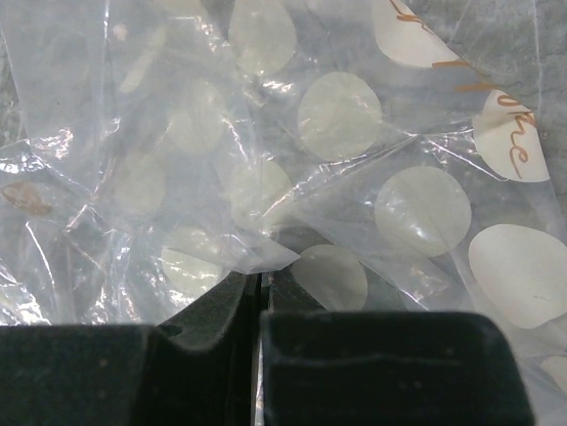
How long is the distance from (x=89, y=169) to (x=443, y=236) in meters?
0.157

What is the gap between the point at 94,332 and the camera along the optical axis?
34 mm

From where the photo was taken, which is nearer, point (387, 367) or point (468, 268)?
point (387, 367)

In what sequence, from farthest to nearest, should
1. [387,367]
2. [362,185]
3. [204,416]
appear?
[362,185], [204,416], [387,367]

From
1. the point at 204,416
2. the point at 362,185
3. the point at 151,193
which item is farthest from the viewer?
the point at 151,193

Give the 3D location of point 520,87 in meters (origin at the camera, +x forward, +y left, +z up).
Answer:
(0.111, -0.066, 0.035)

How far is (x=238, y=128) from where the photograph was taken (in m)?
0.153

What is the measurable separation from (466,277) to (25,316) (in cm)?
23.4

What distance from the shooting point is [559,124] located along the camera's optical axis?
10.8 cm

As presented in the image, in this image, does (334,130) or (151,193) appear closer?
(334,130)

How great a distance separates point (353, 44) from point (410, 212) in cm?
5.8

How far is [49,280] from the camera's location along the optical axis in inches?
8.53

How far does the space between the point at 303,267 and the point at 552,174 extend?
8.4 cm

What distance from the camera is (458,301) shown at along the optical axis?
130mm

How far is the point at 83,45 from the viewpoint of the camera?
0.178 metres

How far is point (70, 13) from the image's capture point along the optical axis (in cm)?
17.9

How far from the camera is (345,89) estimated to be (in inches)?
5.29

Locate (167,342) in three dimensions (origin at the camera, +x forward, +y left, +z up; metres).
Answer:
(0.036, 0.010, -0.011)

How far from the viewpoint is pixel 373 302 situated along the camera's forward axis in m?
0.143

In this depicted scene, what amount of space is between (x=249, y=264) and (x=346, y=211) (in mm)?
40

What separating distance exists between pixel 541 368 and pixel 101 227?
0.185 meters

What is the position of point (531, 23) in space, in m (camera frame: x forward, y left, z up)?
(0.107, -0.067, 0.051)
